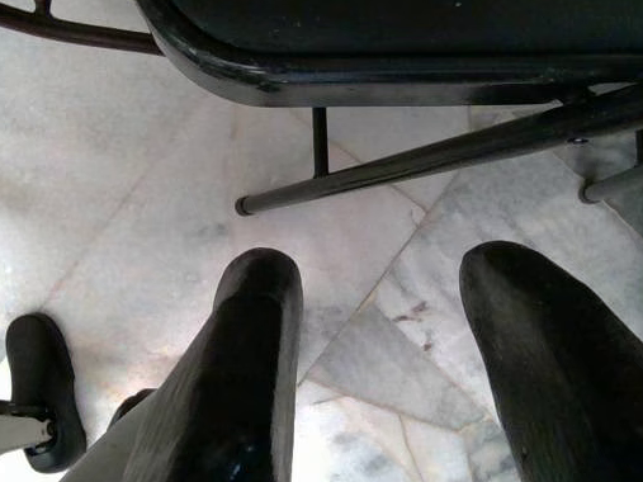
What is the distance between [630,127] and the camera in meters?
0.25

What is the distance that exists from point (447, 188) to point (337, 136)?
0.16m

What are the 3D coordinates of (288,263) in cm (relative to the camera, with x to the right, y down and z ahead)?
(-0.7, 0.4, 10.3)

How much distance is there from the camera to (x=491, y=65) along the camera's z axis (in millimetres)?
236

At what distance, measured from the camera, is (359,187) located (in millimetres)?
438

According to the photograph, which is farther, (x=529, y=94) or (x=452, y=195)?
(x=452, y=195)

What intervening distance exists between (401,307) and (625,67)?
0.46m

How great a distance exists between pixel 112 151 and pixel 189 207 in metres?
0.12

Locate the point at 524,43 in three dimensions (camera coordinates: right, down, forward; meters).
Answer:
(0.093, -0.090, 0.234)

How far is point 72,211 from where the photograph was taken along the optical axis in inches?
25.16

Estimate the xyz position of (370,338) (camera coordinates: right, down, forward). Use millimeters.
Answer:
(64, 125, 660)

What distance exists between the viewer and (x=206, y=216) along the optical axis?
2.121 feet

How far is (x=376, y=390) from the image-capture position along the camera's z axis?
2.166ft

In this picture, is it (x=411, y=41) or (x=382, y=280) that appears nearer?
(x=411, y=41)

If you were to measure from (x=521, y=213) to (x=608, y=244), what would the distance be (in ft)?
0.40

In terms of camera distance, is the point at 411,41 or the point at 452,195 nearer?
the point at 411,41

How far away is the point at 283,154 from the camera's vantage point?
0.65m

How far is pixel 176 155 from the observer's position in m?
0.64

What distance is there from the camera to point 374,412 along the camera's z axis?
66.0 cm

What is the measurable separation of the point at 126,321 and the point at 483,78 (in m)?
0.55

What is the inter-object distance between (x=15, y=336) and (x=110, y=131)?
0.28 meters
